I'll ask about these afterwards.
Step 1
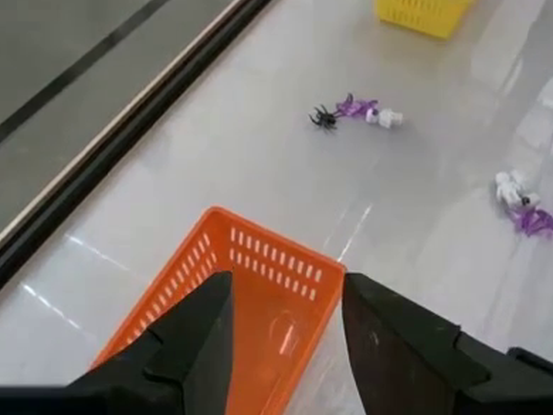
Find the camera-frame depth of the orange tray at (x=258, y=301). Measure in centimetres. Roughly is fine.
35
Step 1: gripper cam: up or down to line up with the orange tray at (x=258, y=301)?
down
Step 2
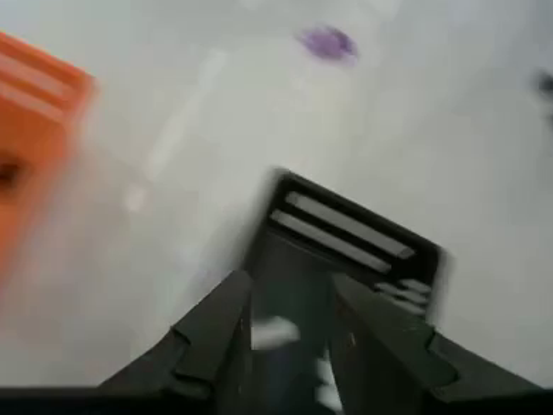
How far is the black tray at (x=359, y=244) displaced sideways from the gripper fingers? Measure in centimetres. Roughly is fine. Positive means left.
-6
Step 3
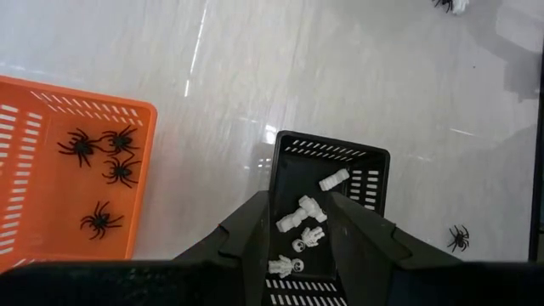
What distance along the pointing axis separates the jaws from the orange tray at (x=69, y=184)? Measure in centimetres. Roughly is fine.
12
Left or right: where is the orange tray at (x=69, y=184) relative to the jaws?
left
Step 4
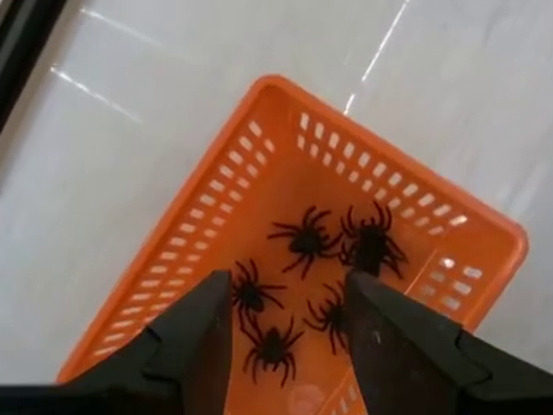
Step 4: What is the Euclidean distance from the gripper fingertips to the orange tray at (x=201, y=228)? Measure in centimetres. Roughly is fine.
10
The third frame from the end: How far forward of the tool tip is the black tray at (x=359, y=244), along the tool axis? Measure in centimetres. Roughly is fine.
16
